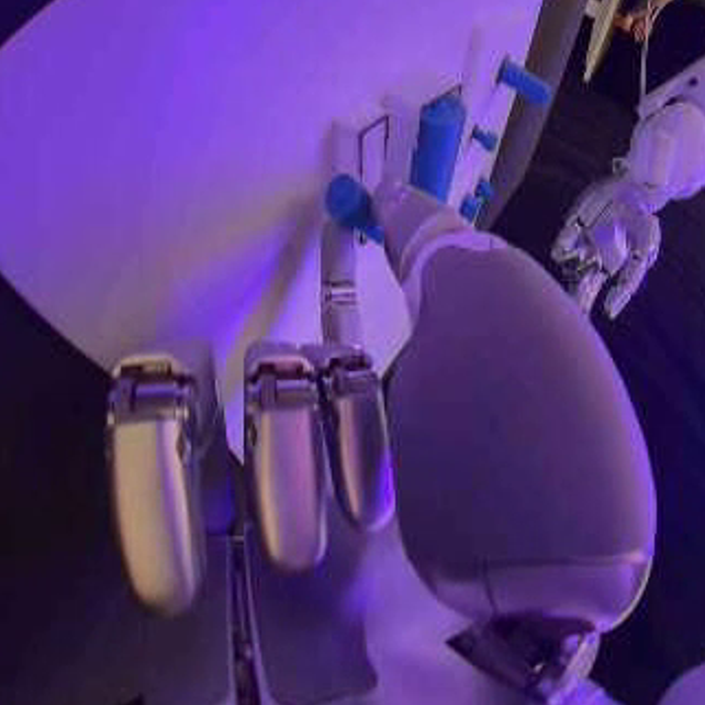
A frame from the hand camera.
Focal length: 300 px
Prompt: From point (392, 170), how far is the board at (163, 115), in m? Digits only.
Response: 0.103

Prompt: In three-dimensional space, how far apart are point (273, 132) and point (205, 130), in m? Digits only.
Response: 0.026

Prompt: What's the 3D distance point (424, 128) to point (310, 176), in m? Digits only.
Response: 0.056

